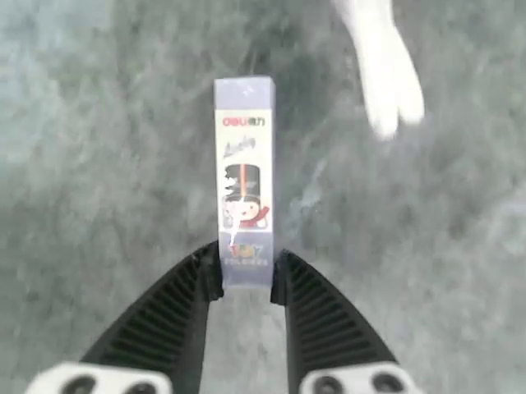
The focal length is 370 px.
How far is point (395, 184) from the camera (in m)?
0.143
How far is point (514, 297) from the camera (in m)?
0.160
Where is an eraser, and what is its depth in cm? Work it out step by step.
Pixel: (243, 198)
Edges: (244, 77), (244, 286)
Size in pixels = 286 − 77 = 209 px
Real size ≈ 6.8 cm
Depth = focal length × real size ÷ size in pixels = 370 × 6.8 ÷ 209 = 12.0 cm
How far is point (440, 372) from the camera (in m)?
0.174
